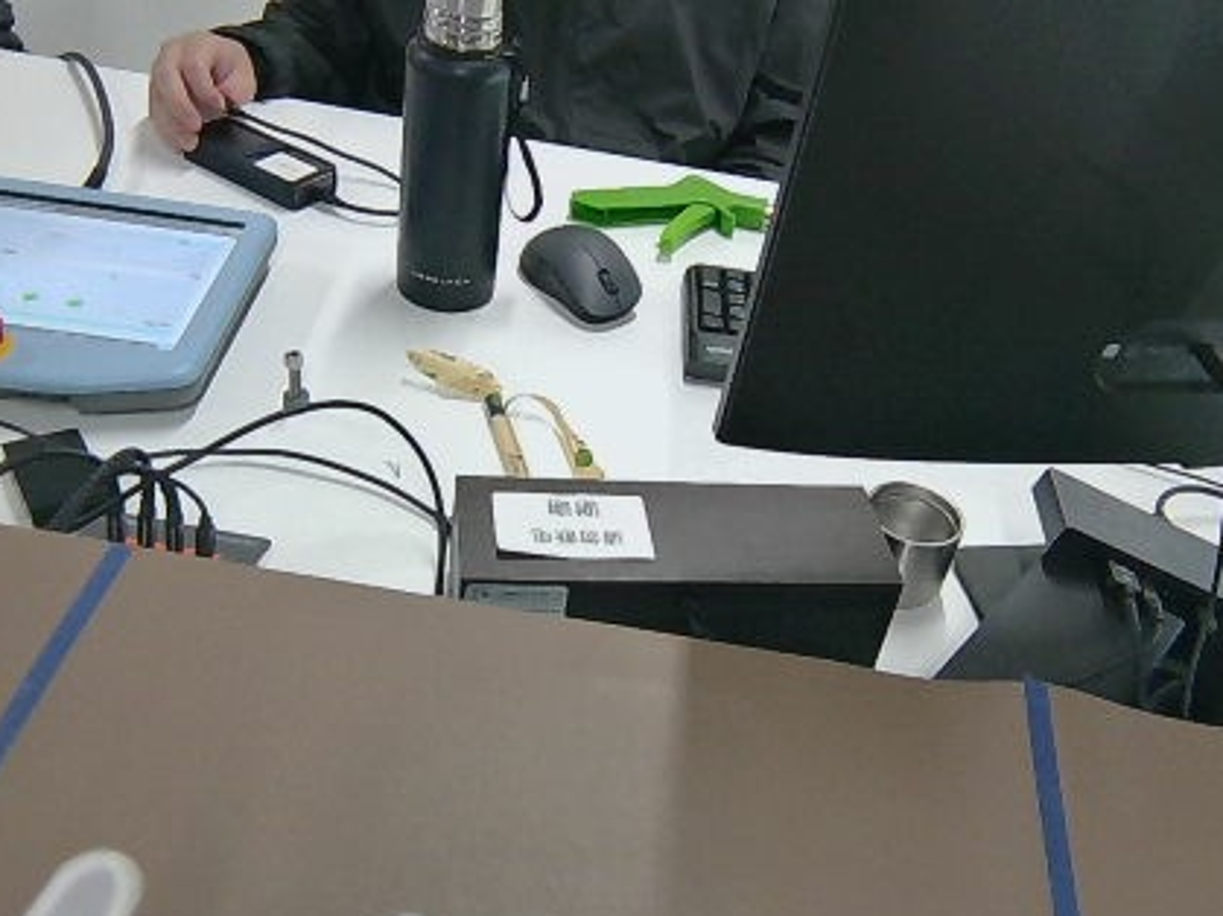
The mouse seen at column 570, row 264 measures 6.3 cm across.
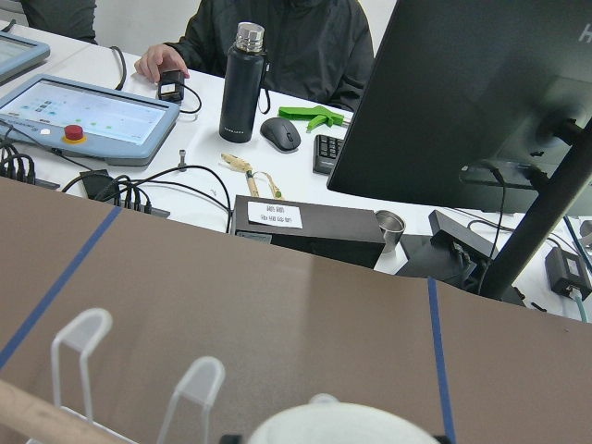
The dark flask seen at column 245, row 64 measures 6.9 cm across.
